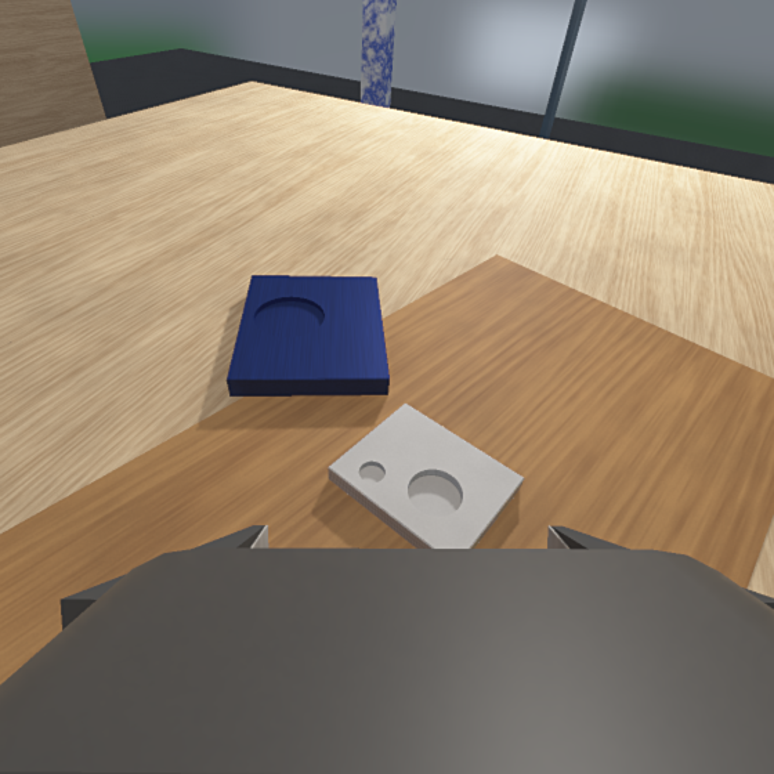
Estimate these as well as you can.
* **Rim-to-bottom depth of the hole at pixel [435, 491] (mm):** 4
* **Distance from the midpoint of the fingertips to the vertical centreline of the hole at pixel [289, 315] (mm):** 160
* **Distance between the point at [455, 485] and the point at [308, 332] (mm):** 121
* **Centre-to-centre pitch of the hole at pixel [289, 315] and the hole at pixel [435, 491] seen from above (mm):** 136
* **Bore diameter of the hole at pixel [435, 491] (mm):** 23
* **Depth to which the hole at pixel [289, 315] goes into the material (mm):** 3
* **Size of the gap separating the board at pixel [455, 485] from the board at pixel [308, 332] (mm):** 15
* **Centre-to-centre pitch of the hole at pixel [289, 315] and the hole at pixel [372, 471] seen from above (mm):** 115
